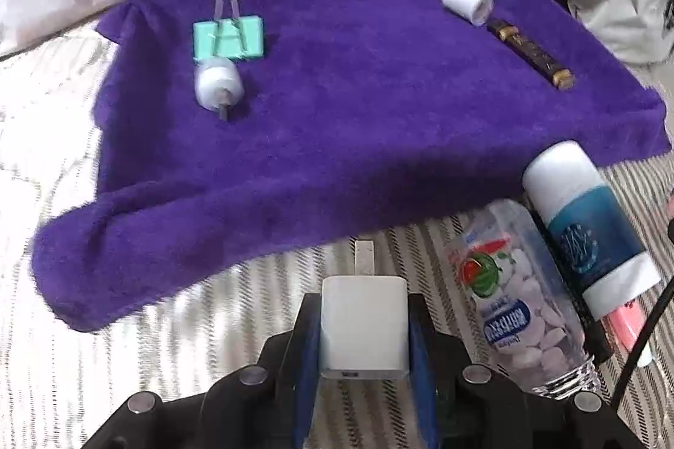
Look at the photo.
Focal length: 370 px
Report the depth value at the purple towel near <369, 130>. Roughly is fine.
Roughly 19 cm.
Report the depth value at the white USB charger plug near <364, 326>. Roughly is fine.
Roughly 10 cm.
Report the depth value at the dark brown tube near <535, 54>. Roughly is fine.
Roughly 24 cm.
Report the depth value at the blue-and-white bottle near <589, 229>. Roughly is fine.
Roughly 13 cm.
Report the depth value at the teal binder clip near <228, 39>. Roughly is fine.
Roughly 20 cm.
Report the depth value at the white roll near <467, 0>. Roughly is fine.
Roughly 24 cm.
